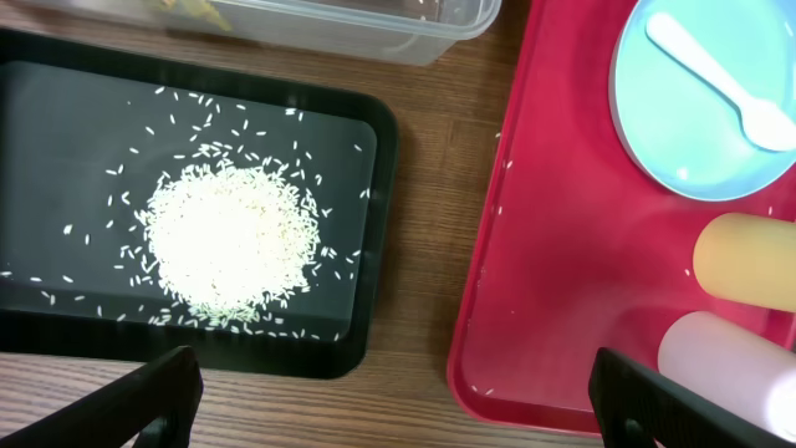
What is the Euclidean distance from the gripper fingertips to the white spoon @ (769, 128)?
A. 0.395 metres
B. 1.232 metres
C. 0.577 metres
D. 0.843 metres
A.
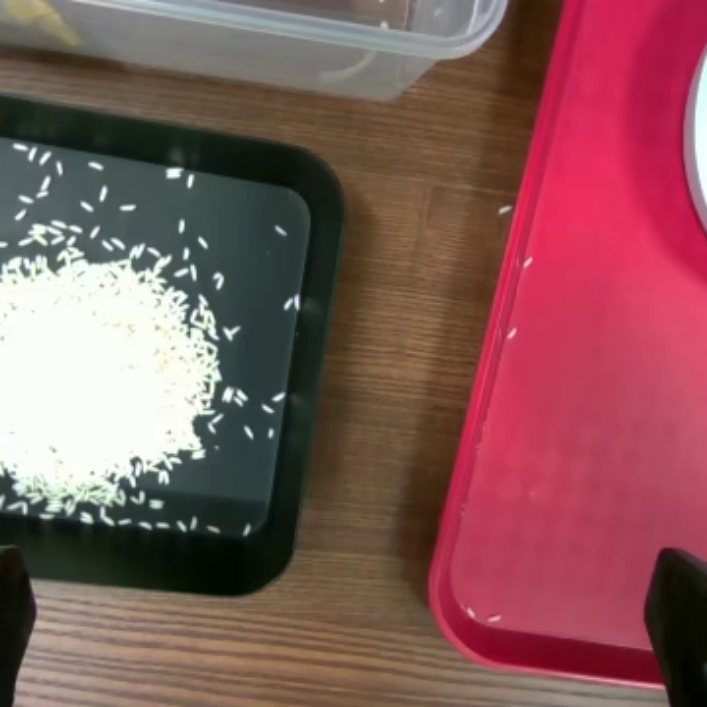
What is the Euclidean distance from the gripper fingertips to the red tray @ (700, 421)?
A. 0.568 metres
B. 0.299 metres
B.
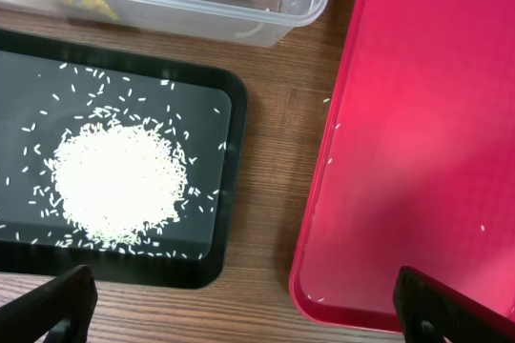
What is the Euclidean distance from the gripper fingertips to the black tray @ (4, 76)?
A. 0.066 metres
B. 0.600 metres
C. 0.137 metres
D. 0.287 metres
D.
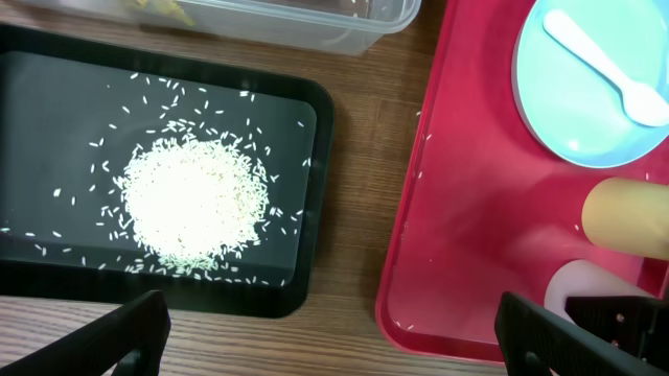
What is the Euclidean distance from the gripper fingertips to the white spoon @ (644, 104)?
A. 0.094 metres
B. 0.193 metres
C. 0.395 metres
C.
